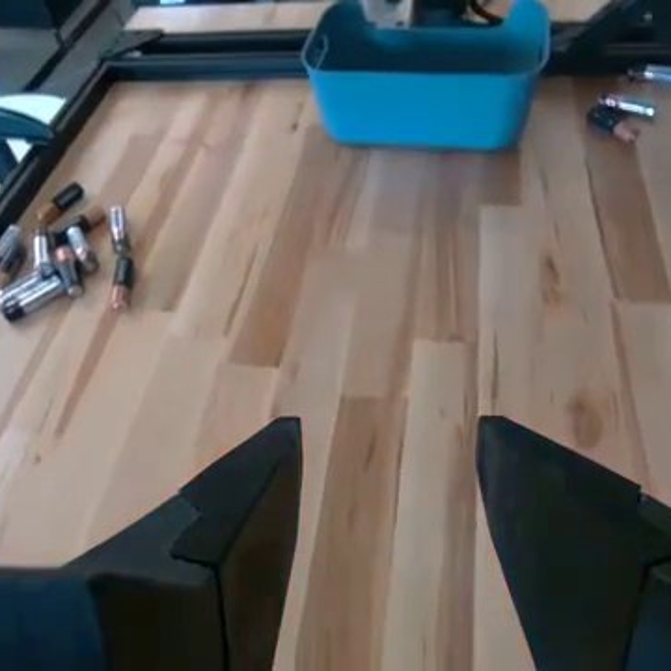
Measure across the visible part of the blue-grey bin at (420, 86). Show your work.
Actual span ≈ 18.4 cm
Opposite edges: (310, 77), (537, 75)
Span in the image = sqrt((537 - 310)^2 + (77 - 75)^2) = 227 px
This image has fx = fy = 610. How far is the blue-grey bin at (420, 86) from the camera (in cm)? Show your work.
Depth = focal length * actual span / span in the image = 610 * 18.4 / 227 = 49.4 cm
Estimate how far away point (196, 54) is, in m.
0.67
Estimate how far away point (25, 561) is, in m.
0.35
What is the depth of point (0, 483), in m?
0.38
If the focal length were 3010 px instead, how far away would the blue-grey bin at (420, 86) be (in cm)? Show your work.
Depth = focal length * actual span / span in the image = 3010 * 18.4 / 227 = 244.0 cm
